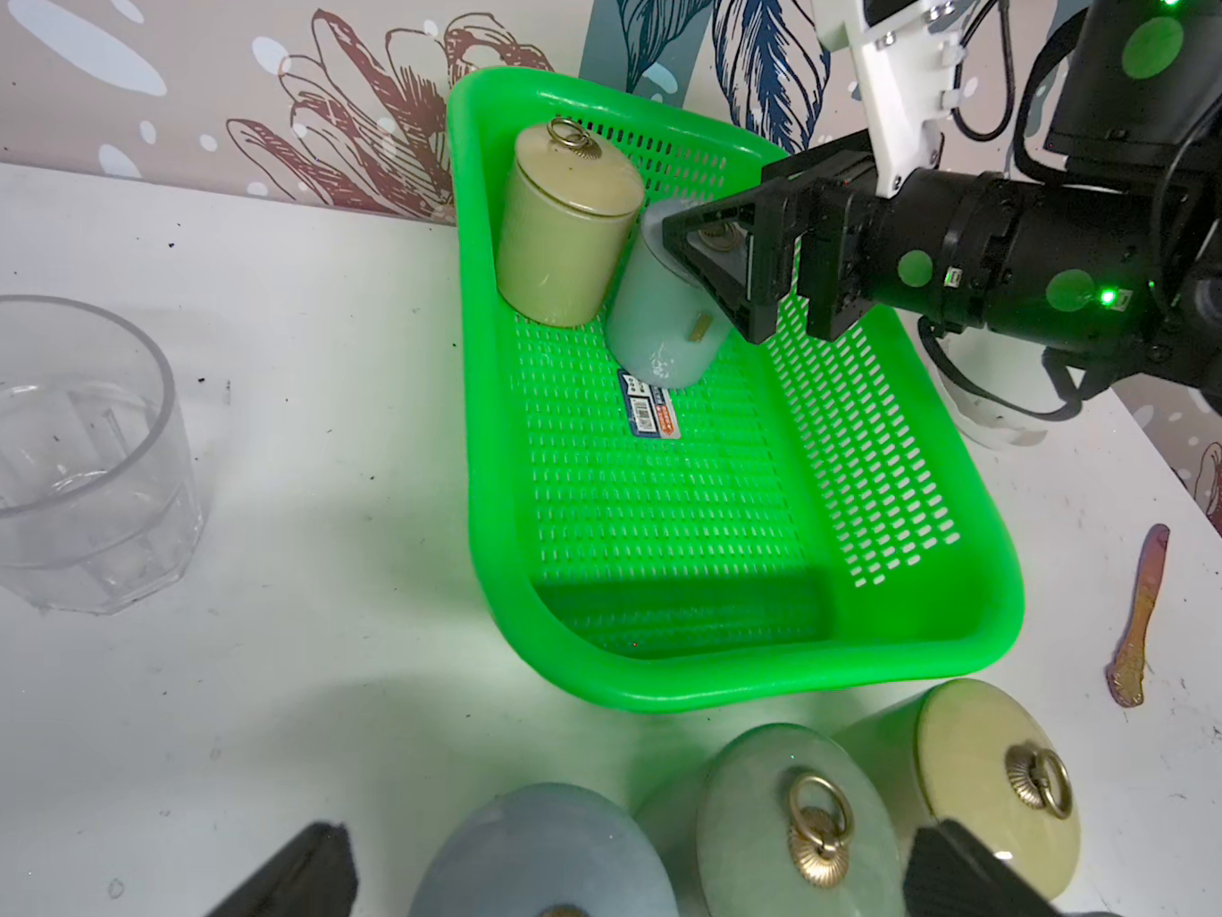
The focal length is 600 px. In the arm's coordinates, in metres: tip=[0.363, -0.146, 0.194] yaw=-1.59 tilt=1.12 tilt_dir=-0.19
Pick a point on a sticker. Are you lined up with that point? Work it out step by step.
Sticker: at (648, 401)
Where the gripper would land if lowered vertically: (525, 893)
Error right in the image ≈ 0.070 m
Error up in the image ≈ 0.270 m
Image right, in the arm's axes = (cos(yaw), sin(yaw)) = (cos(-1.59), sin(-1.59)) = (-0.019, -1.000)
Image up, in the arm's axes = (-sin(yaw), cos(yaw)) = (1.000, -0.019)
Move = error right × image right + error up × image up = 0.070 × (-0.019, -1.000) + 0.270 × (1.000, -0.019) = (0.269, -0.075) m
New position = tip + move = (0.363, -0.146) + (0.269, -0.075) = (0.632, -0.221) m
Length of the move = √(0.269² + (-0.075)²) = 0.279 m
Lined up (within 0.02 m)? 0.279 ≥ 0.02, so no
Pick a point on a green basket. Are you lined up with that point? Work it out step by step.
Green basket: at (790, 551)
Where the gripper would land if lowered vertically: (525, 893)
Error right in the image ≈ 0.165 m
Error up in the image ≈ 0.182 m
Image right, in the arm's axes = (cos(yaw), sin(yaw)) = (cos(-1.59), sin(-1.59)) = (-0.019, -1.000)
Image up, in the arm's axes = (-sin(yaw), cos(yaw)) = (1.000, -0.019)
Move = error right × image right + error up × image up = 0.165 × (-0.019, -1.000) + 0.182 × (1.000, -0.019) = (0.179, -0.168) m
New position = tip + move = (0.363, -0.146) + (0.179, -0.168) = (0.542, -0.314) m
Length of the move = √(0.179² + (-0.168)²) = 0.245 m
Lined up (within 0.02 m)? 0.245 ≥ 0.02, so no
